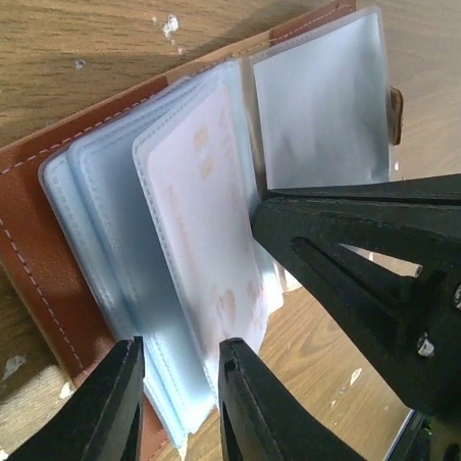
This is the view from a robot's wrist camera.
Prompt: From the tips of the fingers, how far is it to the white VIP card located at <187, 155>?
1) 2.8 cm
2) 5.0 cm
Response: 2

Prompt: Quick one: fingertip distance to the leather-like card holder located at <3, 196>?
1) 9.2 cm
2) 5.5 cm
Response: 2

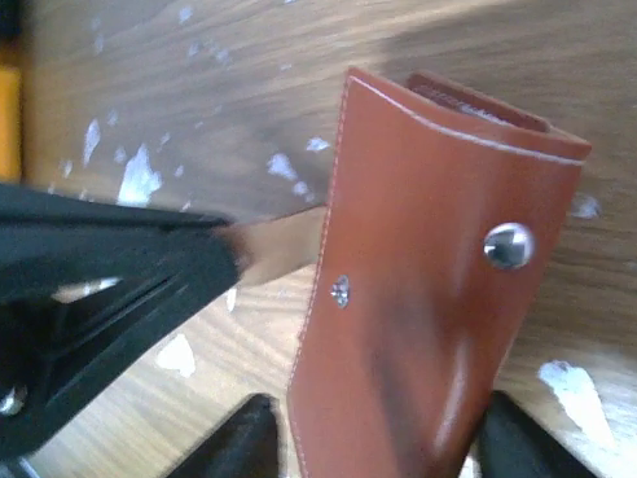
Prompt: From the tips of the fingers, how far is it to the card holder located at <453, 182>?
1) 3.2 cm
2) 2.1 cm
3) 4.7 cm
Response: 3

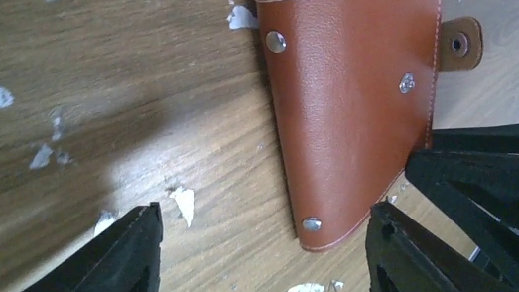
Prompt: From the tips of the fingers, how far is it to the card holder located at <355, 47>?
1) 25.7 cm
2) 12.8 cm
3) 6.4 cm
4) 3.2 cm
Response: 3

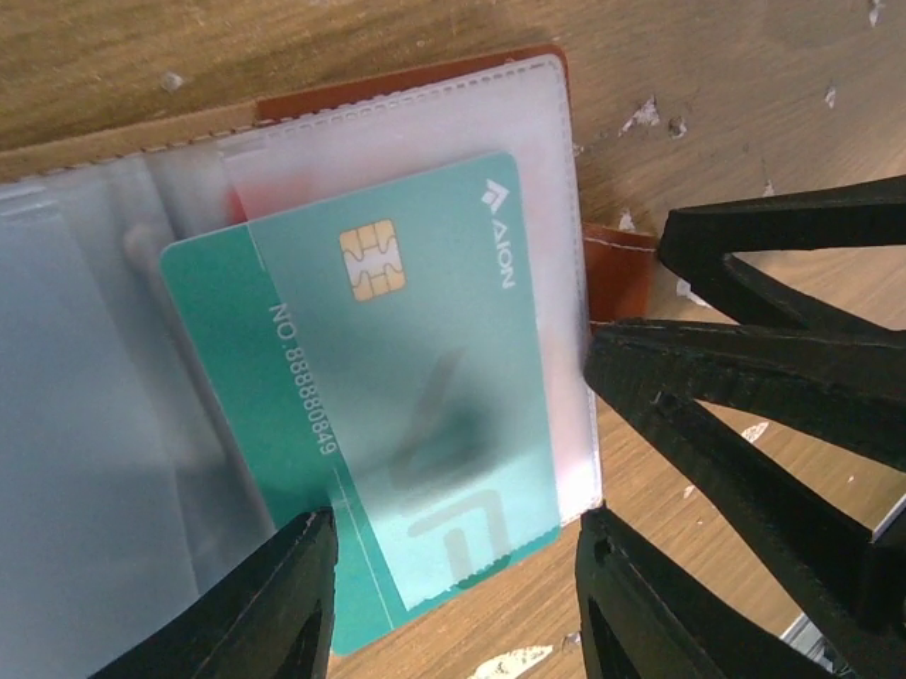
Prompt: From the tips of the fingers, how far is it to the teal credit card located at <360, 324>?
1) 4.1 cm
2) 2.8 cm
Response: 1

